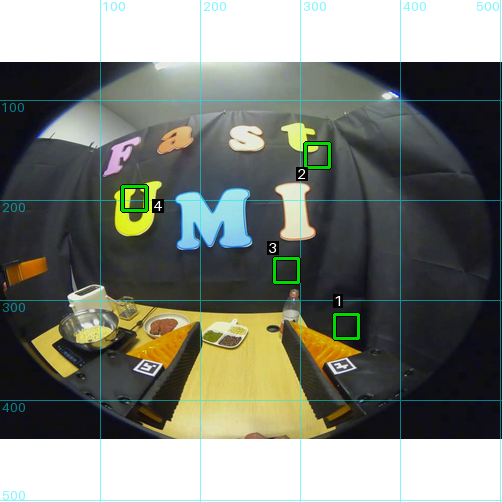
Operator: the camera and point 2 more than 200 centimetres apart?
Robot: no
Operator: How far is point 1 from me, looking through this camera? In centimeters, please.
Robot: approx. 72 centimetres
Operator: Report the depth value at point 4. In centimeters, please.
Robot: approx. 71 centimetres
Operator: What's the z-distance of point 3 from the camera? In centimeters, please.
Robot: approx. 77 centimetres
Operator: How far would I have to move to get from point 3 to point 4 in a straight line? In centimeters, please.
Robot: approx. 91 centimetres
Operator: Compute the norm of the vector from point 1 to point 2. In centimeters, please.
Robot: approx. 103 centimetres
